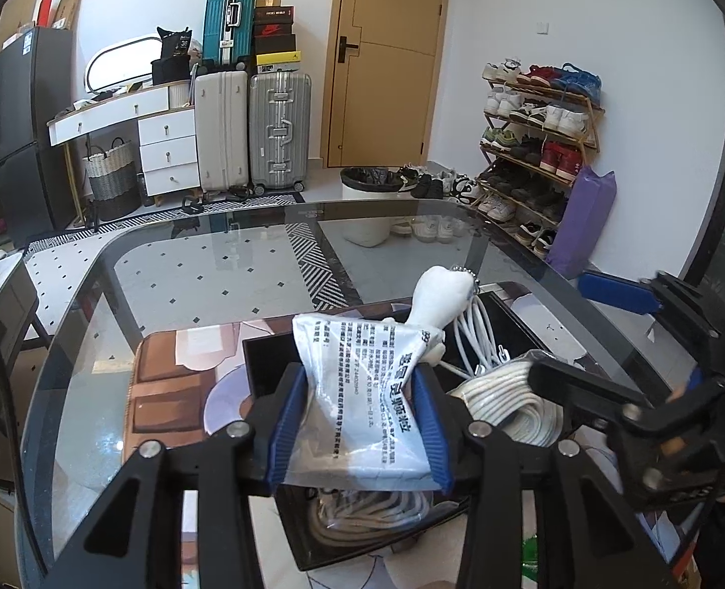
(1) Compute the depth of pixel 346,151 in camera coordinates.
A: 0.22 m B: 0.48 m C: 1.03 m D: 2.23 m
Solution: D
(2) Distance from camera to pixel 393,67: does it exceed 2.7 m?
A: No B: Yes
Solution: A
(3) What's the camera's distance to pixel 187,139?
A: 3.07 m B: 2.02 m C: 1.34 m
Solution: C
(4) Given pixel 149,418 and pixel 560,414, return the one closer to the camera.
A: pixel 149,418 B: pixel 560,414
Solution: B
(5) Depth reading at pixel 297,178?
A: 1.72 m B: 3.60 m
Solution: A
